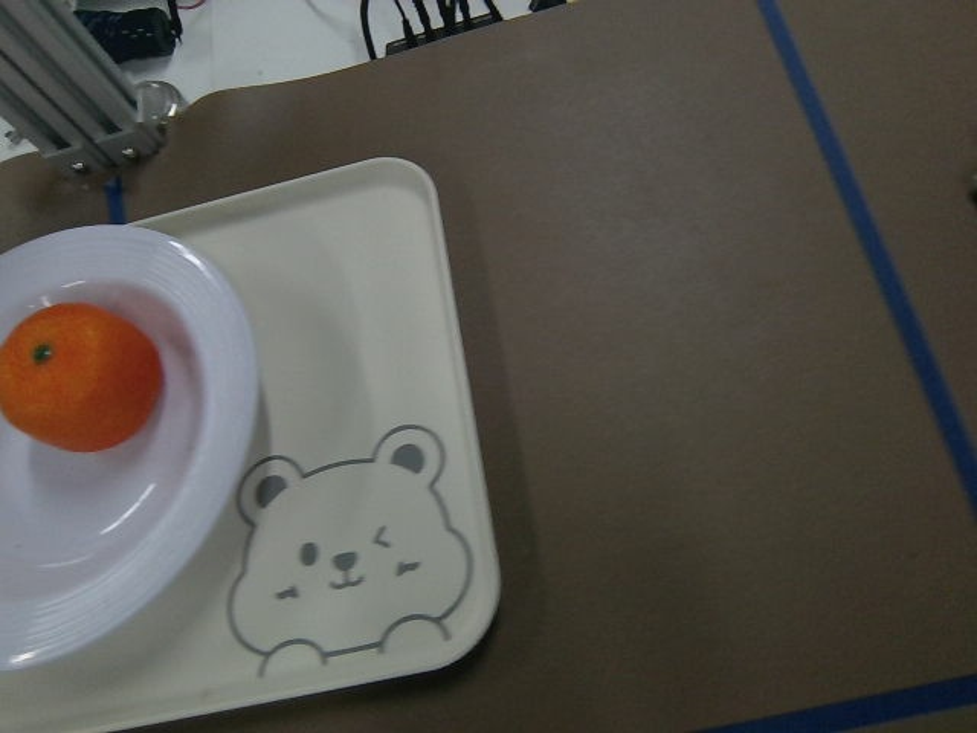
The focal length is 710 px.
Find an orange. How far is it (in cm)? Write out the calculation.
Position in the image: (80, 370)
Edge pixels: (81, 303), (81, 451)
Span in pixels = 451 − 303 = 148 px
Physical span ≈ 7.4 cm
Distance = focal length × physical span / span in pixels = 710 × 7.4 / 148 = 35.5 cm
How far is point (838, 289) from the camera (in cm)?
33.7
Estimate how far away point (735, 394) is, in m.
0.33
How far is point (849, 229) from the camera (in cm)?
34.7
